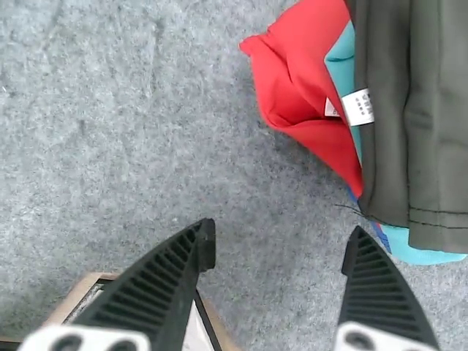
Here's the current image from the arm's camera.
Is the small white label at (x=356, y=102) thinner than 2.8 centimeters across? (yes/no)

yes

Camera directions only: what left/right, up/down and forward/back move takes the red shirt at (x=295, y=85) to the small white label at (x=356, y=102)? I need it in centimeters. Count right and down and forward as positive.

+2.2, +1.8, -3.8

